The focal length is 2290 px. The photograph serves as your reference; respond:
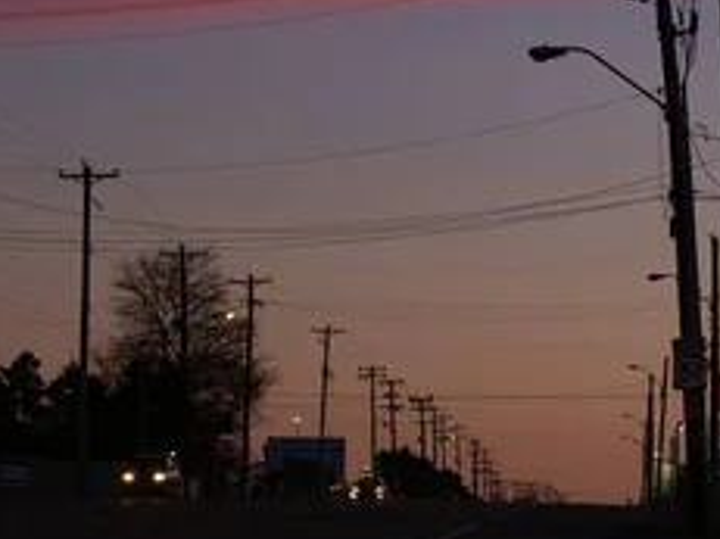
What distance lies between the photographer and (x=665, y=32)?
1764 inches

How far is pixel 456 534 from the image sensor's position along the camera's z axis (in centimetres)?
4748

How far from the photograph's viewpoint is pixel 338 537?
1712 inches

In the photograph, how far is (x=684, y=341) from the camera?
44244 millimetres
